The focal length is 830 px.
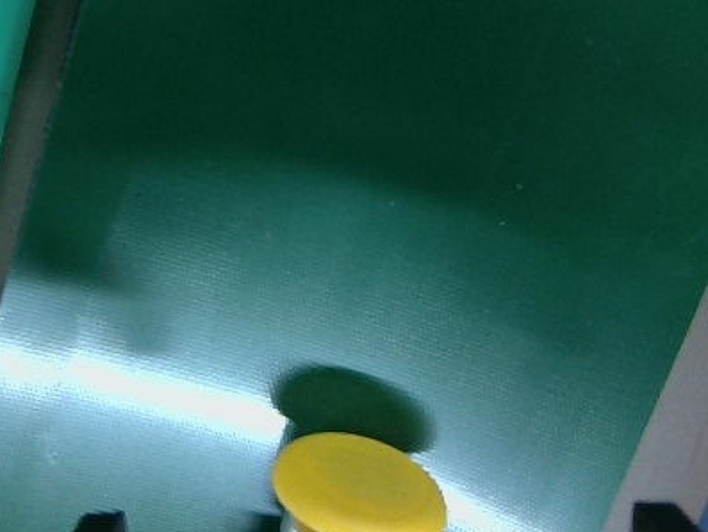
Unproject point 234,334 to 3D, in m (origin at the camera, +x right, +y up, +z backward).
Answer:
(-0.027, -0.015, -0.187)

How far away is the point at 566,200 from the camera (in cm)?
18.3

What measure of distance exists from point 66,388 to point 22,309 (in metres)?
0.021

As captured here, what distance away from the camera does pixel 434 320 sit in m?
0.188

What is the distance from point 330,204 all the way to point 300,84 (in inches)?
1.05

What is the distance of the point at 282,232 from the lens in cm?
18.2

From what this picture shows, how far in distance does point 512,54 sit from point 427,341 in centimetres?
6.6

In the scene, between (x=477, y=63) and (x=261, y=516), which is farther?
(x=261, y=516)

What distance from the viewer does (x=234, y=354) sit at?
0.617ft

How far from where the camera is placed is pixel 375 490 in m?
0.177

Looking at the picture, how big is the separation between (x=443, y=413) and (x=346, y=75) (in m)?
0.079

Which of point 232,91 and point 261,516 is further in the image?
point 261,516

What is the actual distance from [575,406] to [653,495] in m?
0.112

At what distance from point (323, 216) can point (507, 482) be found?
0.076 meters

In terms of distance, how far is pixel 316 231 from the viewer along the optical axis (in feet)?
0.599

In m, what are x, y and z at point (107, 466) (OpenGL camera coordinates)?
(-0.057, -0.047, -0.192)

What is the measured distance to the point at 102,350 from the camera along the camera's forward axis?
18.6 cm

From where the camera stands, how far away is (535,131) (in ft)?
0.590

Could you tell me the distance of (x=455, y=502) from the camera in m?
0.198

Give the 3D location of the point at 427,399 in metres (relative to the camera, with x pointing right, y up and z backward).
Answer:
(0.017, -0.030, -0.192)
